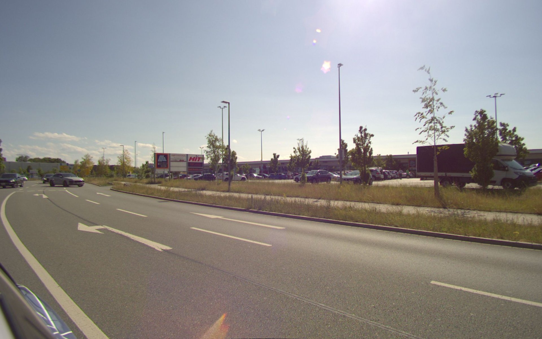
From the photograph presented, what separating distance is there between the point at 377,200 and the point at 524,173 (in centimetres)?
1117

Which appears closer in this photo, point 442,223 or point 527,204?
point 442,223

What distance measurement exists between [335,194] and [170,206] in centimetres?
952

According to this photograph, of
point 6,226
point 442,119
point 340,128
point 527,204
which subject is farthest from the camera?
point 340,128

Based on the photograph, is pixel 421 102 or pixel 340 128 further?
pixel 340 128

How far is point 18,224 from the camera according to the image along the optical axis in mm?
8325

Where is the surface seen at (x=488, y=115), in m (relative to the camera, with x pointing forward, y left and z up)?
(17.72, -13.93, 3.25)

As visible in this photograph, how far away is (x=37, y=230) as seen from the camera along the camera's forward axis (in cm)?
744

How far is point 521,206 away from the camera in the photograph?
36.0ft

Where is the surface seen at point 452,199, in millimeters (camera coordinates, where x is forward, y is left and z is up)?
(12881, -8495, -1385)

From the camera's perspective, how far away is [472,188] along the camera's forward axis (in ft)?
61.2

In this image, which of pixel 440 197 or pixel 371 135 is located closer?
pixel 440 197

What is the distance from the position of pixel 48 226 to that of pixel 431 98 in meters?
16.4

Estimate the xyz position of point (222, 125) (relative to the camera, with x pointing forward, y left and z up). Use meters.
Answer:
(39.53, 6.28, 5.92)

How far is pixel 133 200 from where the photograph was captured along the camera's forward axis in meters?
17.4

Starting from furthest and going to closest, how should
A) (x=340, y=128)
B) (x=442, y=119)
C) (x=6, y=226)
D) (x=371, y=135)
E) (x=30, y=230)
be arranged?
(x=340, y=128) > (x=371, y=135) > (x=442, y=119) > (x=6, y=226) > (x=30, y=230)

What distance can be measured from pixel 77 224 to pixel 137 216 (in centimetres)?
216

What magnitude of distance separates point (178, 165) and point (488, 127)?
3913 cm

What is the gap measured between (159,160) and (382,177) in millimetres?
33097

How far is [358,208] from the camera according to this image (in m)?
11.2

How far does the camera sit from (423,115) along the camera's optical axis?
1486 cm

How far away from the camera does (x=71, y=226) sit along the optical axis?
316 inches

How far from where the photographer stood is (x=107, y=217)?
9722 mm
